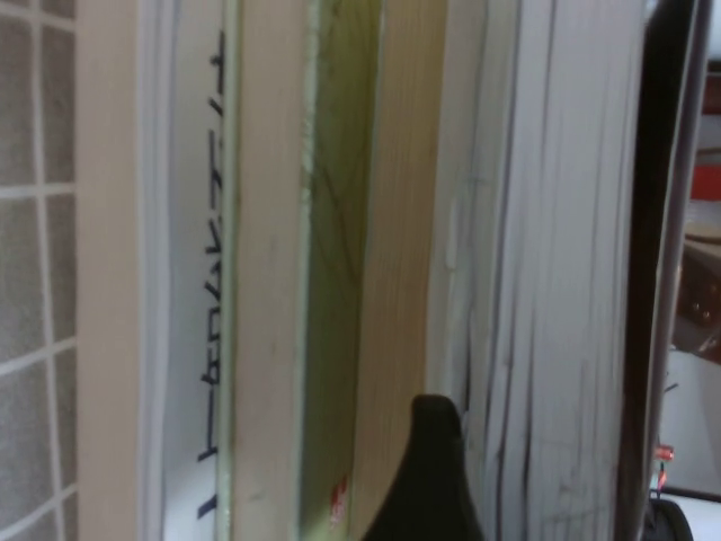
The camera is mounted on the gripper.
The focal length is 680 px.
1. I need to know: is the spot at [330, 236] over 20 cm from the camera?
nope
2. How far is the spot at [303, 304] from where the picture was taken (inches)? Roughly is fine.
It's 6 in away.
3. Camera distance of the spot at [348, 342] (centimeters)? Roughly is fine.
Around 17 cm.
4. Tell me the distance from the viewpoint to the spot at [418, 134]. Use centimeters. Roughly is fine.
Roughly 16 cm.
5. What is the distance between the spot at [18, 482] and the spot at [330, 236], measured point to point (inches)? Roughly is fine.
Somewhere around 4 in.
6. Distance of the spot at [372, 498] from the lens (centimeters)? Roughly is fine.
Depth: 18 cm.
